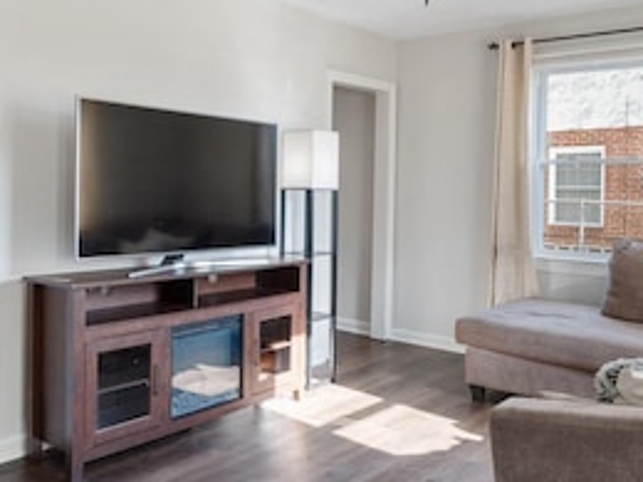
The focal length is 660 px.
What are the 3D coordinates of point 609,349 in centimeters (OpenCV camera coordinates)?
(147, 54, 330)

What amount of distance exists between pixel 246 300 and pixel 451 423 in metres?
1.28

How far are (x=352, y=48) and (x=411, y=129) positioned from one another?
853 mm

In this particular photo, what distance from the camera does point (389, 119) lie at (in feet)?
17.4

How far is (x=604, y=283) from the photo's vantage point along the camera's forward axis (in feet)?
14.5

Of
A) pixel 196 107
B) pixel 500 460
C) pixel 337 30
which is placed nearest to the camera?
pixel 500 460

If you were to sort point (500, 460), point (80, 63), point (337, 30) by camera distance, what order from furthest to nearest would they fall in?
point (337, 30) → point (80, 63) → point (500, 460)

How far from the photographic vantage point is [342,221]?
19.4ft

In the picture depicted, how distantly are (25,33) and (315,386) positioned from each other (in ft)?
8.36

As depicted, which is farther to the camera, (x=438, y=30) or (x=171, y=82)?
(x=438, y=30)

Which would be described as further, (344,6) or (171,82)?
(344,6)

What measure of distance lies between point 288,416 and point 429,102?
276 centimetres

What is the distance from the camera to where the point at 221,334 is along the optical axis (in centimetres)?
343

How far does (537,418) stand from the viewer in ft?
4.89

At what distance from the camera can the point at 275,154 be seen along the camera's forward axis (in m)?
3.87

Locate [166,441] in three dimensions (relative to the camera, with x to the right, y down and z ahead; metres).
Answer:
(-0.75, 0.97, 3.30)

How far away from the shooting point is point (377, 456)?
312 cm

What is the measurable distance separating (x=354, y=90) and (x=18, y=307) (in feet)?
10.9

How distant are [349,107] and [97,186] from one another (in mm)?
3147

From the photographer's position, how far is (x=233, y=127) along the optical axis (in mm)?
3611

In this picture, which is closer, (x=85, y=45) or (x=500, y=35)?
(x=85, y=45)

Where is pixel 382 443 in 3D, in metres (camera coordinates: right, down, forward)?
(0.30, 0.98, 3.27)

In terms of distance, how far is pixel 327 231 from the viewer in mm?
4974
